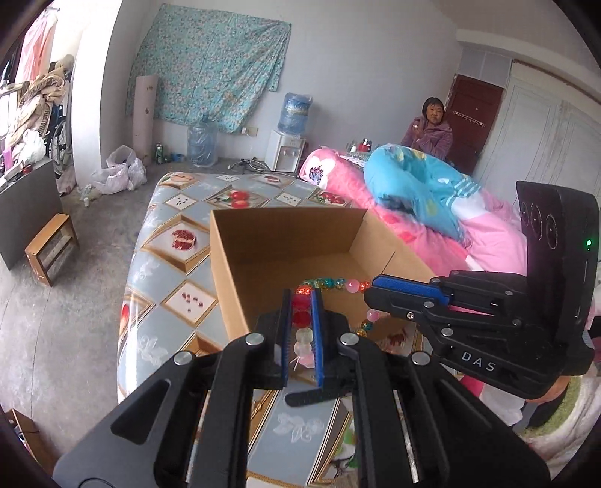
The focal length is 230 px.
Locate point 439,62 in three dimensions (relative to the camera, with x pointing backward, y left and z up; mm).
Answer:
(-1952, -1806, 2326)

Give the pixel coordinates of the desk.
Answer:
(169,278)

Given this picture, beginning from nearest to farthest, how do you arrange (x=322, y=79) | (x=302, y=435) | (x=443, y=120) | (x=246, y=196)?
(x=302, y=435) → (x=246, y=196) → (x=443, y=120) → (x=322, y=79)

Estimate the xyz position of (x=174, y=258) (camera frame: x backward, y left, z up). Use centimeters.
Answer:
(-35.9, 22.3, -3.4)

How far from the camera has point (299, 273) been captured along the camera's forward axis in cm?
41.6

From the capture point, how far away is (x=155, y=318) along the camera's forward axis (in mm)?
260

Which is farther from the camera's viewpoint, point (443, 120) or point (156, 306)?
point (443, 120)

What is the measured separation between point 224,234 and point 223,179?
0.369 metres

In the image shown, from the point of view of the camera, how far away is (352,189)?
0.787 m

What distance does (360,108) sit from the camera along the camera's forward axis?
6.981 ft

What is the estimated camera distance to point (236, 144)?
6.686 feet

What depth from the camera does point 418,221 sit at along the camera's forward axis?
0.692 m

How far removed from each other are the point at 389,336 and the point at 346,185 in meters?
0.587

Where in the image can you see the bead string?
(301,317)

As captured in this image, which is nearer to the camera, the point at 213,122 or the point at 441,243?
the point at 441,243

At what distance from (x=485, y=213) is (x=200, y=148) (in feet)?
6.647

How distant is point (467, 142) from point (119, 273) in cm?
362.0

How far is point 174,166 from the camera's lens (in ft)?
5.615

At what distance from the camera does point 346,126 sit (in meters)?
2.220
